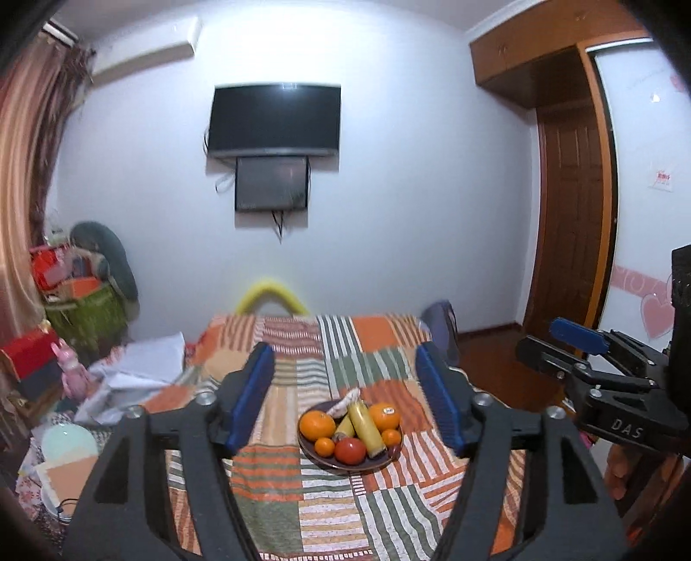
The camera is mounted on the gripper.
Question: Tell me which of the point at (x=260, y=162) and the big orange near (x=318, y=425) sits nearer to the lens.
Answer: The big orange near (x=318, y=425)

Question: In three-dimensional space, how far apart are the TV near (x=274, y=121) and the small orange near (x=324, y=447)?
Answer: 1428 mm

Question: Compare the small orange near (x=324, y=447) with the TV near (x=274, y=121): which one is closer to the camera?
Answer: The small orange

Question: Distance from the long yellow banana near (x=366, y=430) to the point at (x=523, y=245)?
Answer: 2159 mm

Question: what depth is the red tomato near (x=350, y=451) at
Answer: 353 mm

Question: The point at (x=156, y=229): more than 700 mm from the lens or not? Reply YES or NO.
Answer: YES

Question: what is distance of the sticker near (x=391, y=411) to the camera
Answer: 436 mm

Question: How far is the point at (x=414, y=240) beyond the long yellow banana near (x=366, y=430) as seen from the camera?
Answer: 1244 mm

